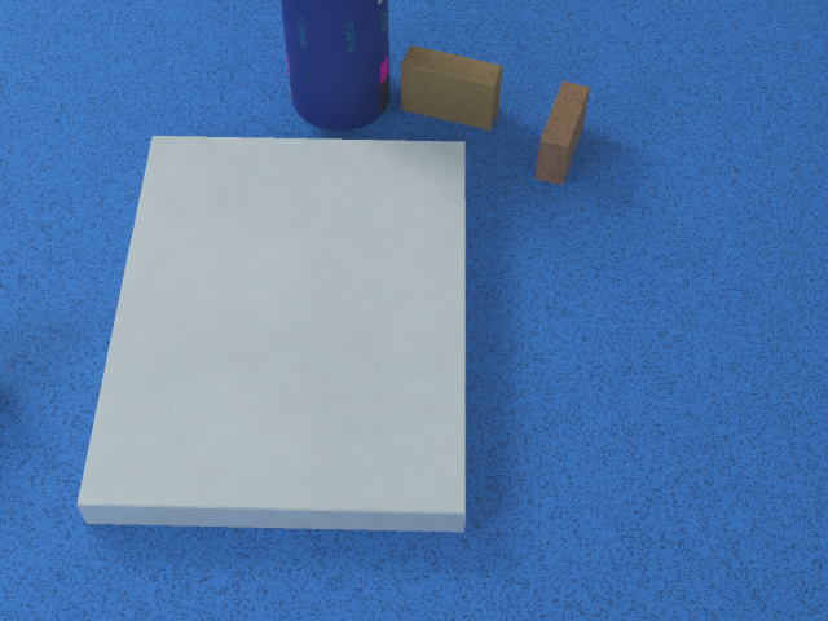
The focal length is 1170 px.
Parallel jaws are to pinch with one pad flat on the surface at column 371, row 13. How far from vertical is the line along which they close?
Approx. 90°

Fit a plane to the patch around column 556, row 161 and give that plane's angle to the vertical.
Approx. 0°

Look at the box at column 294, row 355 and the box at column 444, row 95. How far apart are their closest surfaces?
Approx. 0.034m

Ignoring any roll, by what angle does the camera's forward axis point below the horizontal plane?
Approx. 55°

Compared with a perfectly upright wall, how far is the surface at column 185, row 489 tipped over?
Approx. 90°

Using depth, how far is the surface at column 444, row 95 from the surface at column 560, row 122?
Approx. 0.082m

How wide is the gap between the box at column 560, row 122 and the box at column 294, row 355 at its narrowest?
Approx. 0.046m

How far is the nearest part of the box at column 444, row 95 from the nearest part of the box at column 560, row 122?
Approx. 0.039m

